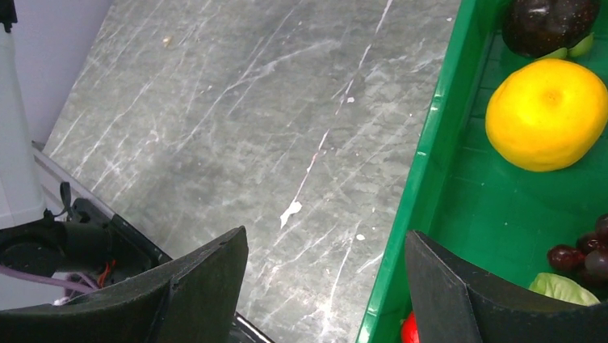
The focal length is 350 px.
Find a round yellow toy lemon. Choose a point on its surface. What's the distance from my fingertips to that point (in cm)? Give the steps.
Where the fingertips would meet: at (326, 236), depth ≈ 14.9 cm
Round yellow toy lemon: at (548, 109), depth ≈ 22.2 cm
Ahead = object depth − fingertip depth = 22.2 − 14.9 = 7.3 cm
Right of the fingertips ≈ 13.9 cm
Down from the fingertips ≈ -7.2 cm
Straight-line distance = √(ahead² + right² + down²) = √(7.3² + 13.9² + (-7.2)²) = 17.3 cm
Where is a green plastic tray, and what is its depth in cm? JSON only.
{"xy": [498, 210], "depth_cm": 28.8}
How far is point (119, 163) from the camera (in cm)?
50.3
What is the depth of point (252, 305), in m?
0.37
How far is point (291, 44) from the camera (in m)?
0.41
